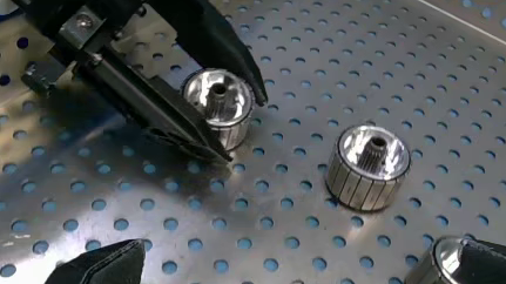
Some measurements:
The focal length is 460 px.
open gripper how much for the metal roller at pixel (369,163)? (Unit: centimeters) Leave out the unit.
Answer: 3.3
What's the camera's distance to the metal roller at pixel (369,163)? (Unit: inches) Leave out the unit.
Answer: 8.3
